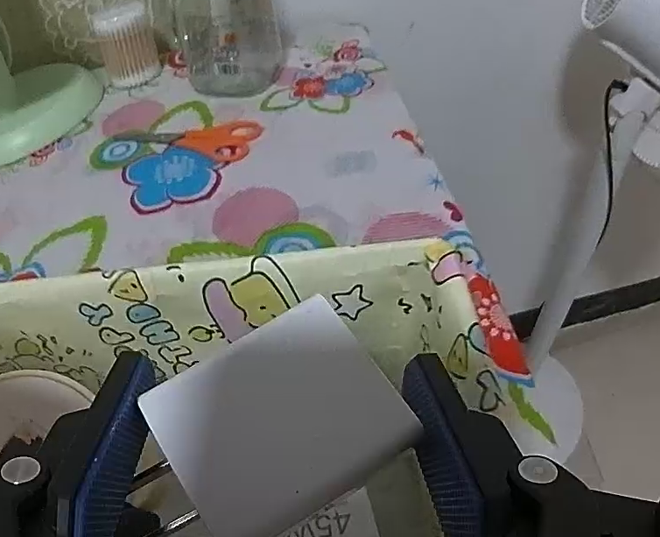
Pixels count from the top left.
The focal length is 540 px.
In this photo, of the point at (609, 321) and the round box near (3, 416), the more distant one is the point at (609, 321).
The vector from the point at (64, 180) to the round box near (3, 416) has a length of 29 centimetres.
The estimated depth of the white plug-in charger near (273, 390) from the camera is 10 centimetres.
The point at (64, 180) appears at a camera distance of 38 centimetres.
